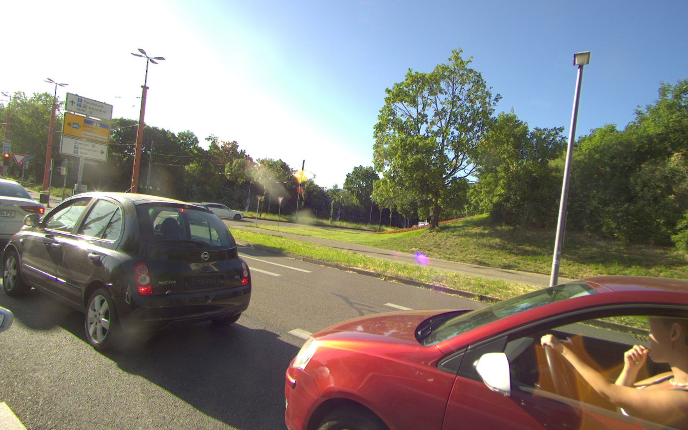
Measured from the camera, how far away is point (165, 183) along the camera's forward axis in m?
69.0

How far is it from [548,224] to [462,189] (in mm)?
4805

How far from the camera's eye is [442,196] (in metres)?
20.6

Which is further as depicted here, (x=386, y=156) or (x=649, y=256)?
(x=386, y=156)

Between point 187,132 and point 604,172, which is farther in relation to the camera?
point 187,132

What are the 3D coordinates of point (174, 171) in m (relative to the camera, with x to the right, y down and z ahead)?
(-30.81, -9.13, 63.71)

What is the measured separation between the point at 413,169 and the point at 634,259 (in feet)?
34.9

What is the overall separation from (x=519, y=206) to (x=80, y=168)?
67704 mm

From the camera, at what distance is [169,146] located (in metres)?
64.0

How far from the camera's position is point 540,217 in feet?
64.8

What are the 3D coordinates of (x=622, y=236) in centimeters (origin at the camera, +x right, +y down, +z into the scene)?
(1302, 53, 1660)

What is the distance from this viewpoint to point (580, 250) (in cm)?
1678

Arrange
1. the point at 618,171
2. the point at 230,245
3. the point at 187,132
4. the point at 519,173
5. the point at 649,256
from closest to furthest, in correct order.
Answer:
1. the point at 230,245
2. the point at 649,256
3. the point at 618,171
4. the point at 519,173
5. the point at 187,132

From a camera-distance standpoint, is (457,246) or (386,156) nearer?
(457,246)

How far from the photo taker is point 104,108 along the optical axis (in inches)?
810

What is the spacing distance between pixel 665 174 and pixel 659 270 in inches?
211

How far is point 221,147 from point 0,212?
2886 inches

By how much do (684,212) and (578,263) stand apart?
5057mm

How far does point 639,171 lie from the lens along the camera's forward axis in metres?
18.9

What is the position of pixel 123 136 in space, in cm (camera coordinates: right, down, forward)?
(-3875, -1483, 6174)

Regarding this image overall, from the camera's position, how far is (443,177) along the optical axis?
2218 centimetres

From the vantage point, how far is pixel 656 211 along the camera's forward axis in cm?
1629

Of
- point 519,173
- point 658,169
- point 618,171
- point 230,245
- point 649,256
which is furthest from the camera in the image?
point 519,173
